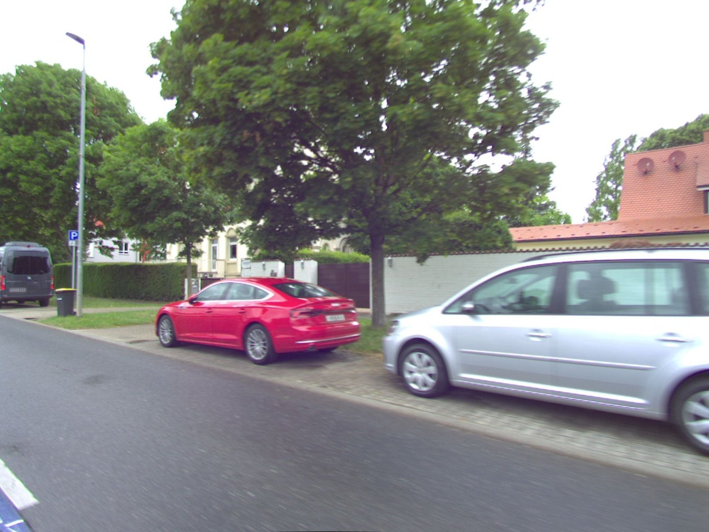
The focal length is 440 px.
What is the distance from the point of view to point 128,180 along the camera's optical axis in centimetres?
1373

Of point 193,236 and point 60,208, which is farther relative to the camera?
point 60,208

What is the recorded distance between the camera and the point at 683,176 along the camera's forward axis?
1008 inches

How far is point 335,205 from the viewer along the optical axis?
792 cm

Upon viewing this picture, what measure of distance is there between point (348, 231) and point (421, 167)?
9.80ft

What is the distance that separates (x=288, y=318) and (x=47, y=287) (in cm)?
1714

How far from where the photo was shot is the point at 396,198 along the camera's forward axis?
9.30 meters

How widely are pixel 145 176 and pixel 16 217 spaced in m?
12.2

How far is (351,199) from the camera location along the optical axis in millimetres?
8242

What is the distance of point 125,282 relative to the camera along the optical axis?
27.3 metres

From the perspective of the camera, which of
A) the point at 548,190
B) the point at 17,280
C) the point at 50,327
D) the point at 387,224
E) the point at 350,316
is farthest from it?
the point at 17,280

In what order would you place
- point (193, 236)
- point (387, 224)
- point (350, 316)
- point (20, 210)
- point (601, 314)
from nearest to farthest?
1. point (601, 314)
2. point (350, 316)
3. point (387, 224)
4. point (193, 236)
5. point (20, 210)

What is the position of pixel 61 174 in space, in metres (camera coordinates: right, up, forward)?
(-13.60, 4.15, 19.74)

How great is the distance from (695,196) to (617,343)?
26206mm

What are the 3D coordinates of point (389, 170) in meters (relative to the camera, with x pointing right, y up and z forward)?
(0.60, 1.62, 7.72)

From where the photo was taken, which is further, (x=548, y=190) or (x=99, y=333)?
(x=99, y=333)

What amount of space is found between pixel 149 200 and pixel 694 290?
14.4 metres

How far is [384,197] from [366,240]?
1134 millimetres

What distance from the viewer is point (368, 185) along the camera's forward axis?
294 inches

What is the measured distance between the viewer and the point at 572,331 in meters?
4.19

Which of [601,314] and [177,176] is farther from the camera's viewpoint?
[177,176]

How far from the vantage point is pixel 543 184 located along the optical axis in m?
7.60

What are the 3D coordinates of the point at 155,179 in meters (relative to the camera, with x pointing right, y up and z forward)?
(-6.21, 2.62, 13.43)
